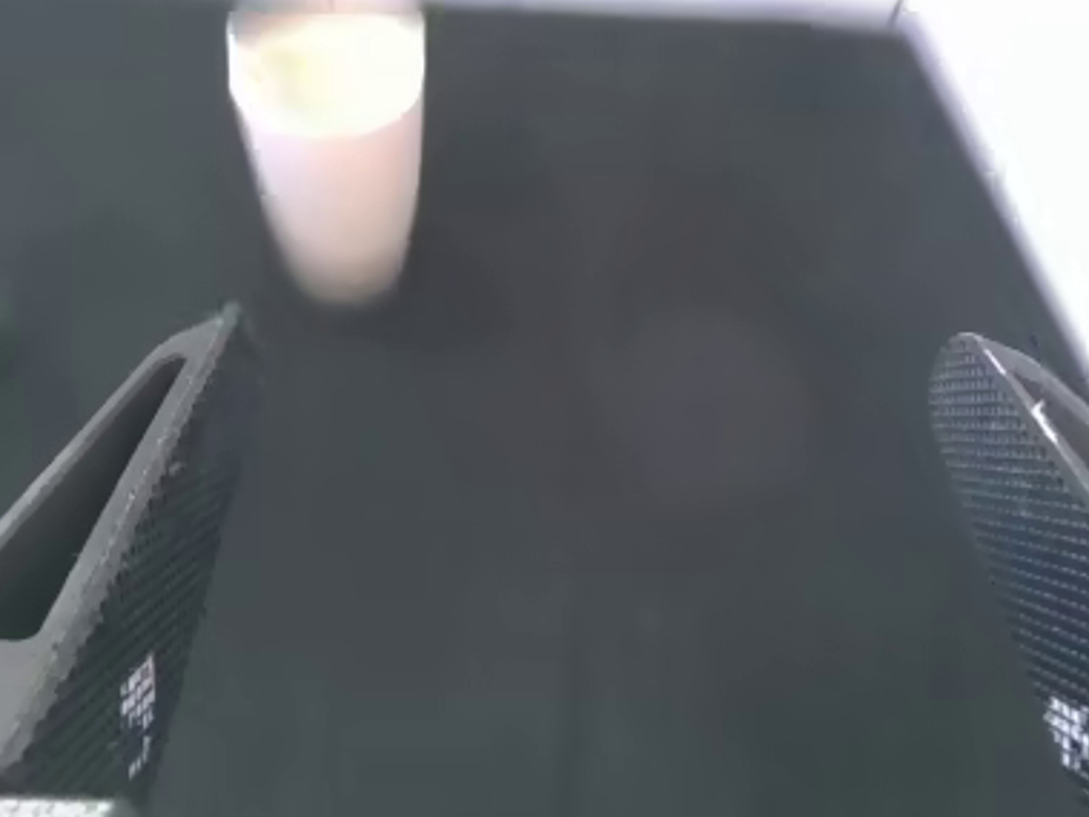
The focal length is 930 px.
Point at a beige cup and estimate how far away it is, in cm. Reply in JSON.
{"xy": [328, 41], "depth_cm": 39.7}
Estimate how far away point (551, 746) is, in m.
0.30
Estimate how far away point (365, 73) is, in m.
0.41
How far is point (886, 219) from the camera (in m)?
0.50
